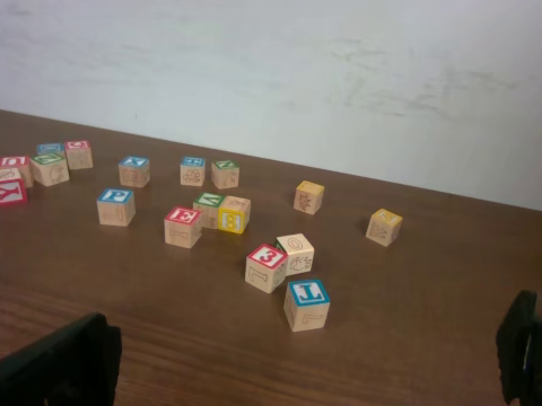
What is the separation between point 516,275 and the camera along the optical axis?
0.42 metres

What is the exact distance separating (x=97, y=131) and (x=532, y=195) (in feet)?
2.47

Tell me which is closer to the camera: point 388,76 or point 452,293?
point 452,293

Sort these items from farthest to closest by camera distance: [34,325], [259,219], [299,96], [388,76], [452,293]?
1. [299,96]
2. [388,76]
3. [259,219]
4. [452,293]
5. [34,325]

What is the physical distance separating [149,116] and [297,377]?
51.8cm

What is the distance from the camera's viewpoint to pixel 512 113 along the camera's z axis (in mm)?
528

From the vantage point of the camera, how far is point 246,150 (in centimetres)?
64.1

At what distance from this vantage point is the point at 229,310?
0.33 meters

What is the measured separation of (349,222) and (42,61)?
578mm

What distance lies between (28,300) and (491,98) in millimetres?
619

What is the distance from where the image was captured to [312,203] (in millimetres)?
487

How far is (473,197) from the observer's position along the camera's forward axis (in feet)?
1.97

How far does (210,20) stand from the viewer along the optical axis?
0.55 meters

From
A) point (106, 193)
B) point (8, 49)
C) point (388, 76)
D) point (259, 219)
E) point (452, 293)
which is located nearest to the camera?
point (452, 293)

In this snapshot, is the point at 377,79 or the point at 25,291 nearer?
the point at 25,291

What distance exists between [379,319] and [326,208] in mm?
204

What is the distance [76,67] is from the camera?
630mm

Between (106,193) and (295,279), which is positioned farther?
(106,193)

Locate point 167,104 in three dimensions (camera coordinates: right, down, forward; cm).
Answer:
(-17.4, -16.7, 62.9)

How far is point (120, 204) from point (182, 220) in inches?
2.99

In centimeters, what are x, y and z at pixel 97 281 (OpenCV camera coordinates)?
(-15.9, 7.3, 34.6)

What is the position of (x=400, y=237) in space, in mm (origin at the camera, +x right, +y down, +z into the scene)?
(168, 45, 465)

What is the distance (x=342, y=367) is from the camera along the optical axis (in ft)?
0.95
